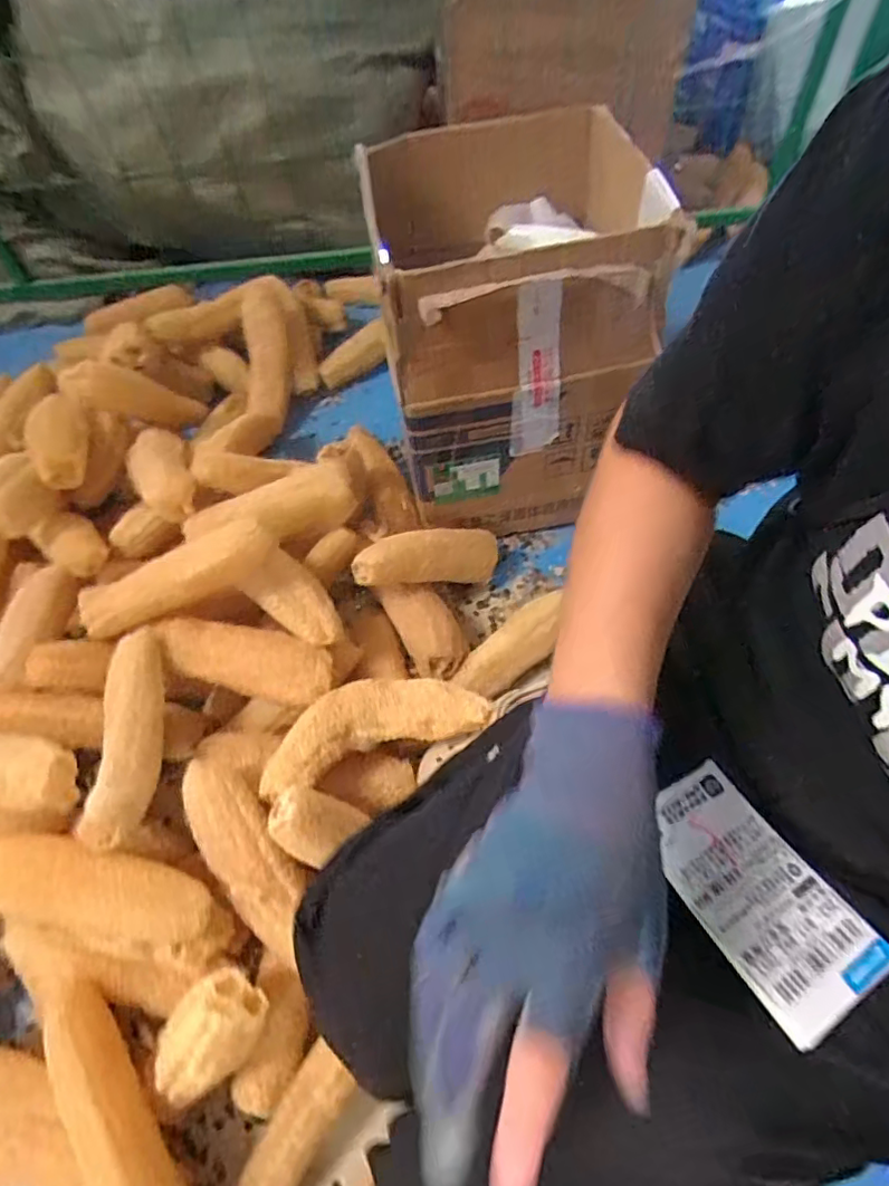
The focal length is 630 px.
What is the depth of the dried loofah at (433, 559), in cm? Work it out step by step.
Edge pixels: (353, 560), (498, 555)
Physical size ≈ 19.1 cm
Apparent size = √((498 − 353)² + (560 − 555)²) = 145 px
Depth = focal length × physical size ÷ apparent size = 630 × 19.1 ÷ 145 = 83.0 cm
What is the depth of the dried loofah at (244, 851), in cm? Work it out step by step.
Edge pixels: (236, 733), (289, 968)
Physical size ≈ 24.6 cm
Apparent size = √((289 − 236)² + (968 − 733)²) = 241 px
Depth = focal length × physical size ÷ apparent size = 630 × 24.6 ÷ 241 = 64.3 cm
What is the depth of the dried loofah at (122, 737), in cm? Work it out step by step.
Edge pixels: (150, 627), (104, 849)
Physical size ≈ 23.5 cm
Apparent size = √((150 − 104)² + (849 − 627)²) = 227 px
Depth = focal length × physical size ÷ apparent size = 630 × 23.5 ÷ 227 = 65.2 cm
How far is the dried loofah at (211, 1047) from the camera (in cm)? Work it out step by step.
Edge pixels: (155, 1093), (260, 988)
Physical size ≈ 13.5 cm
Apparent size = √((260 − 155)² + (1093 − 988)²) = 148 px
Depth = focal length × physical size ÷ apparent size = 630 × 13.5 ÷ 148 = 57.5 cm
